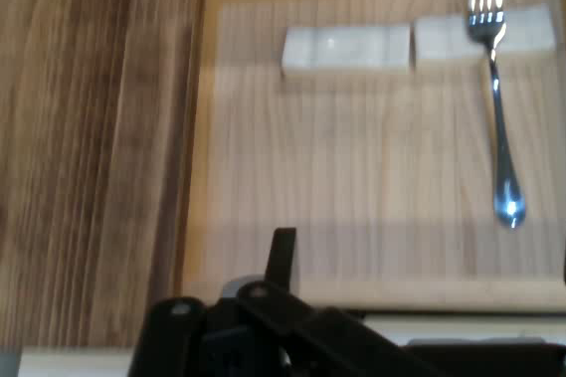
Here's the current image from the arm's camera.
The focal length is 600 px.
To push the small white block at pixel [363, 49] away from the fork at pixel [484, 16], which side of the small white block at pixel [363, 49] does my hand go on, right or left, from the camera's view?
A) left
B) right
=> B)
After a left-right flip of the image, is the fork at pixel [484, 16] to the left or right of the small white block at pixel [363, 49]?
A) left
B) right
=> A)
